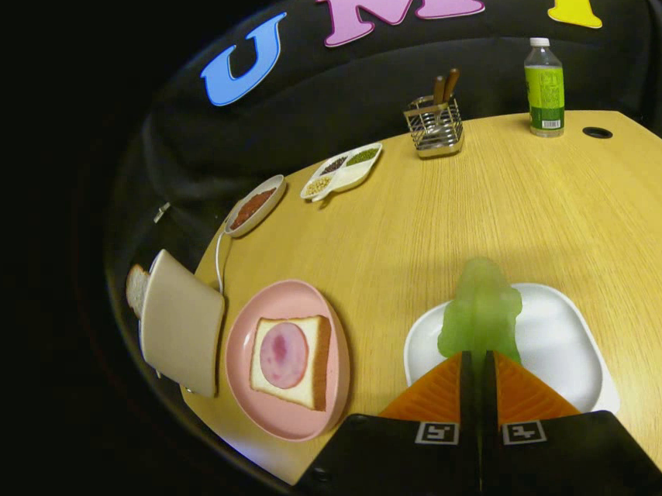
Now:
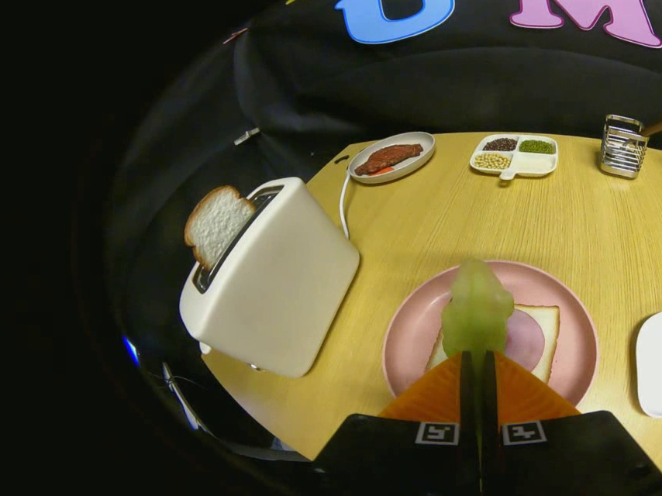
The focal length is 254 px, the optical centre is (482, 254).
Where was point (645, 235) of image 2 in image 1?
[450, 212]
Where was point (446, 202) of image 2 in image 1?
[279, 237]
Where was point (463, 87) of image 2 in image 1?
[302, 120]
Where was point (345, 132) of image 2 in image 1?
[230, 190]
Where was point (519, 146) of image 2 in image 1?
[347, 162]
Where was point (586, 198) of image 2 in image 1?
[391, 192]
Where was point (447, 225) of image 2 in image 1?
[275, 259]
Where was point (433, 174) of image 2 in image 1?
[278, 213]
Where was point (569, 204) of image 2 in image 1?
[371, 205]
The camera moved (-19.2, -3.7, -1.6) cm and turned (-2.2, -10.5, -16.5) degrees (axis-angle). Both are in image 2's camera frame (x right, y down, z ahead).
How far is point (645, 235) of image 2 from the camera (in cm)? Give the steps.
Same point in image 1: (450, 212)
Lens distortion: too large to triangulate
Depth ≈ 30.0 cm
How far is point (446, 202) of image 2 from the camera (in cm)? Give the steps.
Same point in image 1: (279, 237)
Lens distortion: too large to triangulate
Depth ≈ 38.9 cm
